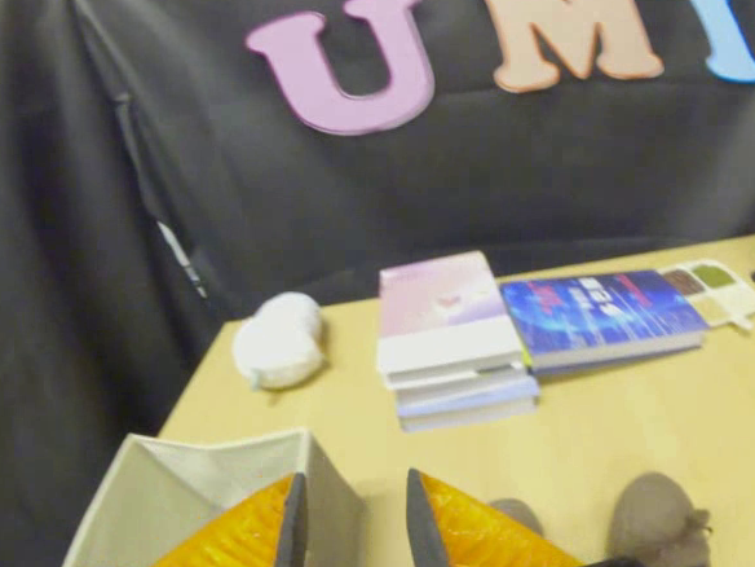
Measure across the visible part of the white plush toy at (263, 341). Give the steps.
True size ≈ 13.9 cm
Edges: (232, 344), (321, 338)
Size in pixels = √((321 - 232)² + (344 - 338)²) = 89 px
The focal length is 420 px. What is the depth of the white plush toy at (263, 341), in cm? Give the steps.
Depth = focal length · true size / size in pixels = 420 · 13.9 / 89 = 65.6 cm
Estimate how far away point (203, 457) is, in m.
0.350
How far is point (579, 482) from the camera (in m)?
0.376
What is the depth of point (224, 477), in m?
0.362
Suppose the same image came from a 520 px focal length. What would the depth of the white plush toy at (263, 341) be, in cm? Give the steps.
Depth = focal length · true size / size in pixels = 520 · 13.9 / 89 = 81.2 cm
